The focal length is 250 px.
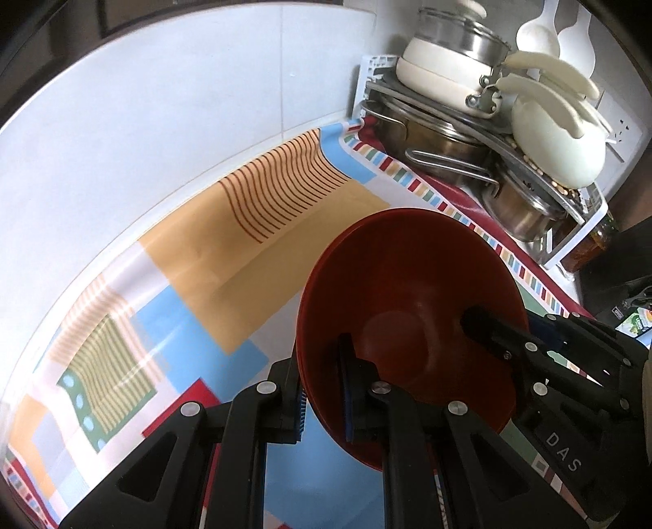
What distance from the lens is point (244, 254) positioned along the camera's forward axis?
0.870 feet

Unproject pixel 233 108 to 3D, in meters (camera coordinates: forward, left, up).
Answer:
(0.211, 0.096, 0.181)

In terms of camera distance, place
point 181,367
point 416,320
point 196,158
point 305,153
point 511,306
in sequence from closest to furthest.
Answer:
1. point 511,306
2. point 416,320
3. point 181,367
4. point 196,158
5. point 305,153

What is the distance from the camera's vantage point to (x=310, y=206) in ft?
1.00

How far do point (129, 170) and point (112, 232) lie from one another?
0.222 ft

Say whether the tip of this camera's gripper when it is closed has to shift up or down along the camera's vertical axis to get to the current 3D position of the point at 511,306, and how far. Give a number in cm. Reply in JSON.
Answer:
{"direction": "up", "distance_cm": 1.8}

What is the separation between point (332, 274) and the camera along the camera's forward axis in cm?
11.0

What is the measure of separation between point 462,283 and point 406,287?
3.6 cm

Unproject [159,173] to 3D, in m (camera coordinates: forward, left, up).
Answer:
(0.197, 0.164, 0.104)

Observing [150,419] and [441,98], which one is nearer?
[150,419]

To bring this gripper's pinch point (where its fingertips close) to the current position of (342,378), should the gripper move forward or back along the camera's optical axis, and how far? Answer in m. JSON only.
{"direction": "back", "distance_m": 0.047}

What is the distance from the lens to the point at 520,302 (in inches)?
4.21

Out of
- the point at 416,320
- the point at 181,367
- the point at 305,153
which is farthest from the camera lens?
the point at 305,153

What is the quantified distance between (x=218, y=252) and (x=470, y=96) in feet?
1.21

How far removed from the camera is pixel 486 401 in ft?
0.33

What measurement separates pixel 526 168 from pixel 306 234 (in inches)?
11.70

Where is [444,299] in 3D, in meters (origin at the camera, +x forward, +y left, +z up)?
(0.145, -0.077, -0.014)

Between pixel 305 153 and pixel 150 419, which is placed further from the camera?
pixel 305 153

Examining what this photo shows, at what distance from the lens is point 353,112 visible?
1.096 ft

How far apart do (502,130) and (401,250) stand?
0.30 metres

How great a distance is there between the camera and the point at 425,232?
0.428 feet

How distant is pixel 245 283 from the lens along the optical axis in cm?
24.9

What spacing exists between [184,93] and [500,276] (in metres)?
0.29

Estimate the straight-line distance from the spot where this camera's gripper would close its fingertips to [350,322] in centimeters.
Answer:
1.8

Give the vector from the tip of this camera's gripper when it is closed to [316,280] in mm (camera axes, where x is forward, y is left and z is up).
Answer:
(-33, 2, 33)

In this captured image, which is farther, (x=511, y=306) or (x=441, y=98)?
(x=441, y=98)

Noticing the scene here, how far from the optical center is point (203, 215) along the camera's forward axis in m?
0.24
